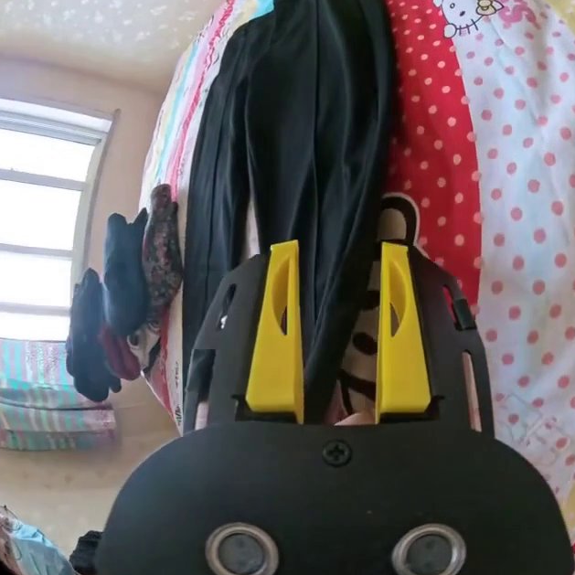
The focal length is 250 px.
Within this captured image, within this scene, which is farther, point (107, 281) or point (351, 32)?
point (107, 281)

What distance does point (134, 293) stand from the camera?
1.997 ft

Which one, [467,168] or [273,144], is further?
[273,144]

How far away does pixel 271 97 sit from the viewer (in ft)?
1.046

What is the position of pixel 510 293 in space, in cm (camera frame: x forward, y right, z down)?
(12.9, 14.8, 0.9)

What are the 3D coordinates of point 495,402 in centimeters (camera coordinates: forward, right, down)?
(13.4, 14.3, 9.0)

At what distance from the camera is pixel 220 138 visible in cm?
44.3

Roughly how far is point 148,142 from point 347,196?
77.96 inches

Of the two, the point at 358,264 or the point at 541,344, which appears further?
the point at 358,264

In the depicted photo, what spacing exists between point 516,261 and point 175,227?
67.4 cm

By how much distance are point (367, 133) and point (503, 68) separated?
0.137m

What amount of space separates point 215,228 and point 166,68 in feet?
5.638

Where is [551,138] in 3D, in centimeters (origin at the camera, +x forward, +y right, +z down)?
(8.9, 17.5, -9.7)

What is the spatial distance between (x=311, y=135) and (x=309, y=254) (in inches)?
5.56

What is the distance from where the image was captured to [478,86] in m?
0.123

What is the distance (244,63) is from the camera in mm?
381

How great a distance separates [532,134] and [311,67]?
29.9 centimetres

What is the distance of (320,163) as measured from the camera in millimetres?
254

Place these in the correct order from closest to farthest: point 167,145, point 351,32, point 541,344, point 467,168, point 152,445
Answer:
1. point 541,344
2. point 467,168
3. point 351,32
4. point 167,145
5. point 152,445

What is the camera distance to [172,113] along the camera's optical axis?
0.975m

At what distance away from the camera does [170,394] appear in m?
0.678

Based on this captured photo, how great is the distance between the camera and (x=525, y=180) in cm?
11.2

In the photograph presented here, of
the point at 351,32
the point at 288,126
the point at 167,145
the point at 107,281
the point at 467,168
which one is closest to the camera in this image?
the point at 467,168
